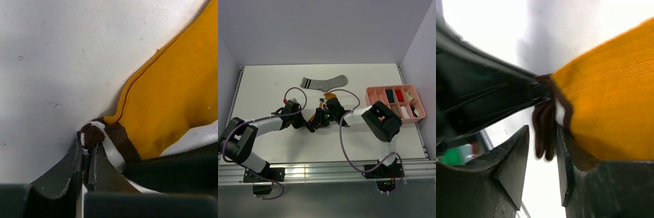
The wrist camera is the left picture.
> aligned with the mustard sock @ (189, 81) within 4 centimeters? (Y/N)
N
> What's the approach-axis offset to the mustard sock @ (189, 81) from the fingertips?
4.9 centimeters
